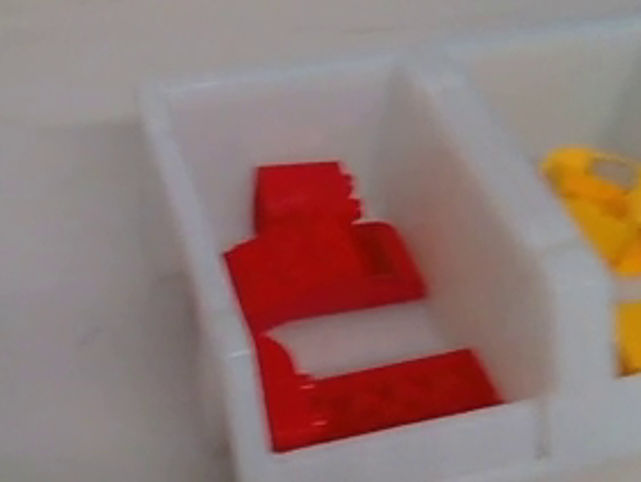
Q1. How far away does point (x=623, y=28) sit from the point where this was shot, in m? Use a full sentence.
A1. The range from the camera to point (x=623, y=28) is 0.425 m.

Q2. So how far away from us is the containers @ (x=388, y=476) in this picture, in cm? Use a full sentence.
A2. Seen from the camera, the containers @ (x=388, y=476) lies at a depth of 29.3 cm.

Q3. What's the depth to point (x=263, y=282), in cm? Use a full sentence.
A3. Point (x=263, y=282) is at a depth of 34.6 cm.

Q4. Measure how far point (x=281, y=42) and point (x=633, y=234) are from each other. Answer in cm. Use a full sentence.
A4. From point (x=281, y=42) to point (x=633, y=234) it is 22.9 cm.

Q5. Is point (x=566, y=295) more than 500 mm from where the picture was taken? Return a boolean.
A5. false

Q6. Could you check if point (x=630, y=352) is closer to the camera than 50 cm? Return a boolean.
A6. true

